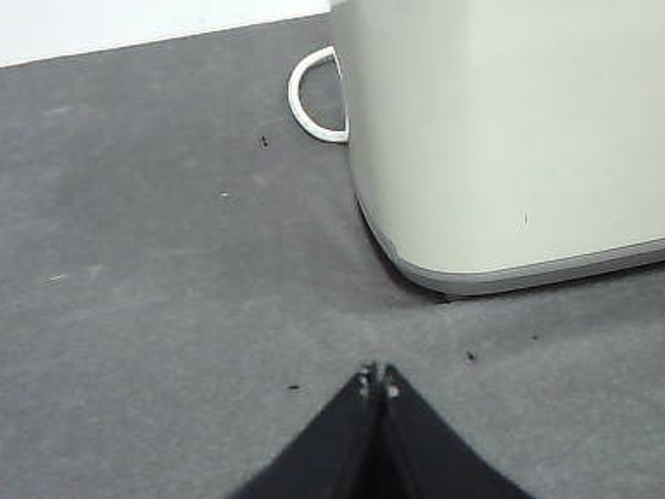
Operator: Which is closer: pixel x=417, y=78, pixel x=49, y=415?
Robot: Pixel x=417, y=78
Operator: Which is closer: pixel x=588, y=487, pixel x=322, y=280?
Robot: Pixel x=588, y=487
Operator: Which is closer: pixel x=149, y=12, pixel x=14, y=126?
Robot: Pixel x=14, y=126
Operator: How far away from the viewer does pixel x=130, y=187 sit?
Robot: 19.6 inches
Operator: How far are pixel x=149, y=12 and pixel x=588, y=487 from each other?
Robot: 24.8 inches
